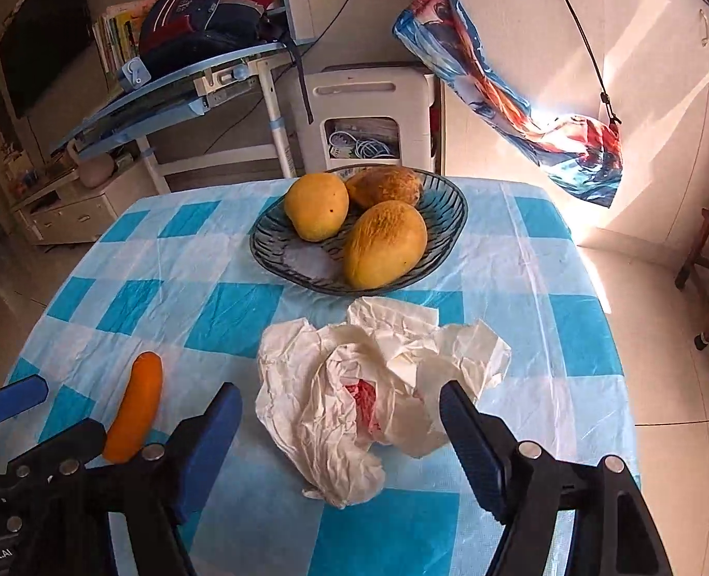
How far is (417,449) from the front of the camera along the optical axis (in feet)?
0.342

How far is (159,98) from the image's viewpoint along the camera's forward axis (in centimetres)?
59.0

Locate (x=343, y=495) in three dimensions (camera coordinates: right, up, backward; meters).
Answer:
(-0.003, -0.073, -0.095)

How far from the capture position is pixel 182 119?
54.5 centimetres

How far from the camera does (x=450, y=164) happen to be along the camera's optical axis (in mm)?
738

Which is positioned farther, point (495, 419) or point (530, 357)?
point (530, 357)

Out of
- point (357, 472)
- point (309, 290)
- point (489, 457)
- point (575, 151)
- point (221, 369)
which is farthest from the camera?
point (575, 151)

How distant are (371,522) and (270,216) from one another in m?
0.212

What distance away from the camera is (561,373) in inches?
5.12

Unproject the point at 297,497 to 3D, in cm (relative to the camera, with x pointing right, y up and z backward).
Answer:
(-2.3, -8.7, -11.0)

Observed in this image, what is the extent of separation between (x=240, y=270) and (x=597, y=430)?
23.7 centimetres

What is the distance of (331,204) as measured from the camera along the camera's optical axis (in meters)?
0.213

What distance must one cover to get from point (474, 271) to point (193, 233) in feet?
0.767

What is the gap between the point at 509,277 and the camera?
0.586ft

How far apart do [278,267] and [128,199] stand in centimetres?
119.9

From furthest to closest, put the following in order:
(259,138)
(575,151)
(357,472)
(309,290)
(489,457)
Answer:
(259,138), (575,151), (309,290), (357,472), (489,457)

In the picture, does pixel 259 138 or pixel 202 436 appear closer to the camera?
pixel 202 436

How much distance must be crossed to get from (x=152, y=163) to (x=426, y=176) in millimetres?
1157

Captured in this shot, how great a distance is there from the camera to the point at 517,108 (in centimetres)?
54.0

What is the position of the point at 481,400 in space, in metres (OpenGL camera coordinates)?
(0.058, -0.050, -0.130)

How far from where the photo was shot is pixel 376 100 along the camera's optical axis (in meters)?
0.653

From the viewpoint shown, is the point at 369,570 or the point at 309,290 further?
the point at 309,290

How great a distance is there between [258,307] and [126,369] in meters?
0.101
